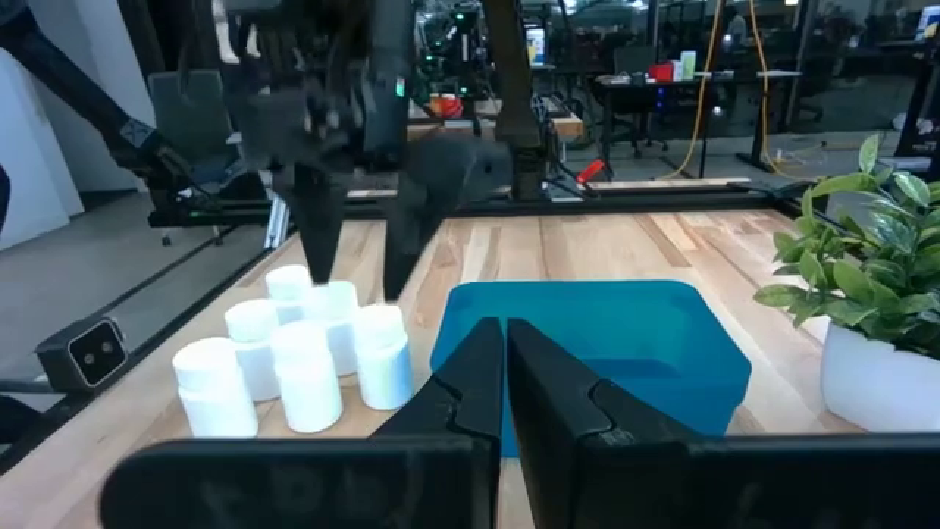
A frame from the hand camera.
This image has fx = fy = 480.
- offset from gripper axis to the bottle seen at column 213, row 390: left by 174 mm and down by 129 mm
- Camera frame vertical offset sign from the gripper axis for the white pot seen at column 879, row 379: down
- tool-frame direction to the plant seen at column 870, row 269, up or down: down
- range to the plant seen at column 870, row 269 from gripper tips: 285 mm
